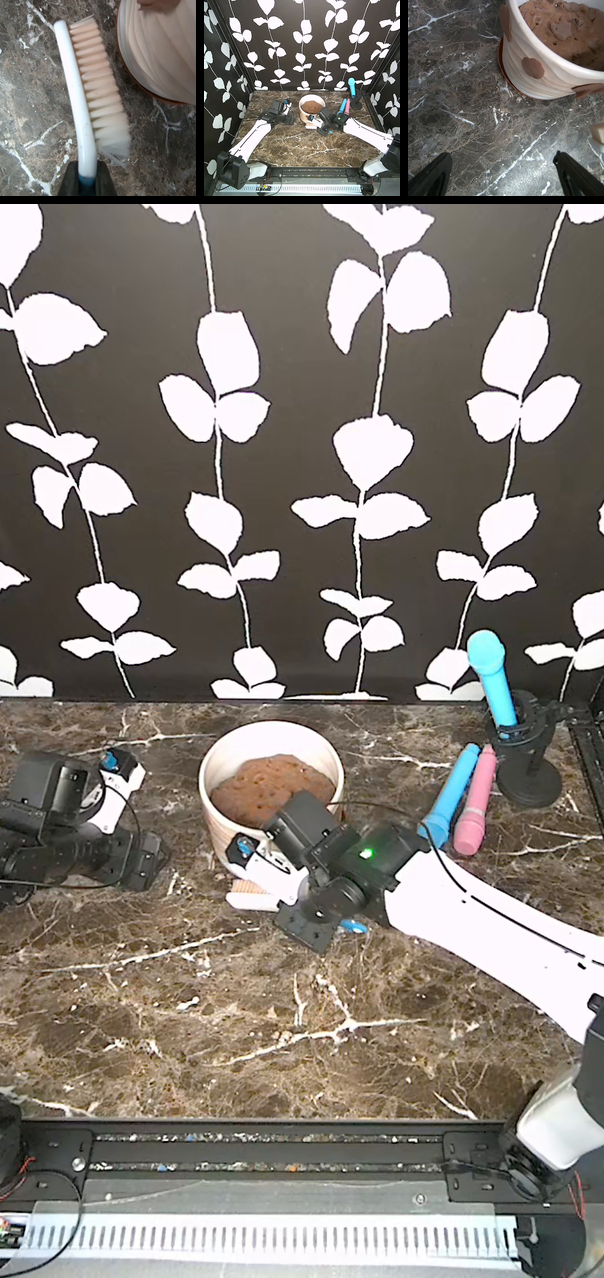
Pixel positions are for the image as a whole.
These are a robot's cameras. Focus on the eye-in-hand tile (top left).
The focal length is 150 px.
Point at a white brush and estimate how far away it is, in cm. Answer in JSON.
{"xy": [76, 88], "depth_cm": 8.5}
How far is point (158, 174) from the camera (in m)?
0.257
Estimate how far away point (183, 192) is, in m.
0.263
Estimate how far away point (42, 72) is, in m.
0.231
